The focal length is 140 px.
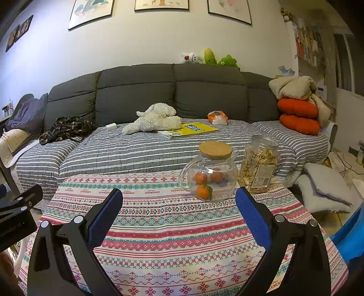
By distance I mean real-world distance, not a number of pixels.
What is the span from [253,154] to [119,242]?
380 millimetres

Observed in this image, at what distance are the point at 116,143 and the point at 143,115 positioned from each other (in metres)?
0.20

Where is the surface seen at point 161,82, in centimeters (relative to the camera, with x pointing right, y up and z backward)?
(-12.6, 47.7, -89.7)

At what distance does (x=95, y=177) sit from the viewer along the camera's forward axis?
0.40 meters

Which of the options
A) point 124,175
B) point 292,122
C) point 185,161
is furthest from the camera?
point 292,122

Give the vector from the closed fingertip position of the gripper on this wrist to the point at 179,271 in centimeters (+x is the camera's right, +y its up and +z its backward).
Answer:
(0.0, -16.8, -4.5)

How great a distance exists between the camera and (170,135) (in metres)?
0.54

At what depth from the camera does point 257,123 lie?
3.039 ft

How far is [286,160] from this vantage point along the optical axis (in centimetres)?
53.9

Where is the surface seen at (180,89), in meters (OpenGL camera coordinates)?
(0.006, 0.432, -0.917)

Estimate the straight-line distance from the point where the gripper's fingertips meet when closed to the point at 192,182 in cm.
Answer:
23.2

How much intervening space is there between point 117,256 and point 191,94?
0.96 m

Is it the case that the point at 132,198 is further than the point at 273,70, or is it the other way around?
the point at 273,70

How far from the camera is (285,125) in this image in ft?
2.71

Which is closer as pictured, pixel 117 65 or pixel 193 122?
pixel 193 122

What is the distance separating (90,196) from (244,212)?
401 millimetres

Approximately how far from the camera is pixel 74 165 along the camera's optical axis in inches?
16.90

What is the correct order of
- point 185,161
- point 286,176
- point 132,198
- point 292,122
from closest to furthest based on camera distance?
1. point 132,198
2. point 185,161
3. point 286,176
4. point 292,122

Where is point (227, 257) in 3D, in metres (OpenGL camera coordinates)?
(0.089, -0.195, -0.191)

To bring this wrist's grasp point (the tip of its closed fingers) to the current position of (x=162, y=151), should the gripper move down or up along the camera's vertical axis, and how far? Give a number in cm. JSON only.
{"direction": "up", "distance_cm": 3.4}

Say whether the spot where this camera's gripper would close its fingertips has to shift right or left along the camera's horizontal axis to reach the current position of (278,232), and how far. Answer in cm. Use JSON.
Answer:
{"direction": "right", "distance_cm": 5.3}

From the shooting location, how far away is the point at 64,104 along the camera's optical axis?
0.78 metres

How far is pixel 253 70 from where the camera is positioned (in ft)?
3.58

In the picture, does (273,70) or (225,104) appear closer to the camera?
(225,104)

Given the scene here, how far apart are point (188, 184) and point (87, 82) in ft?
3.49

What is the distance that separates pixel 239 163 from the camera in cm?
49.4

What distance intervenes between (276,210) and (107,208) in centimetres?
38.0
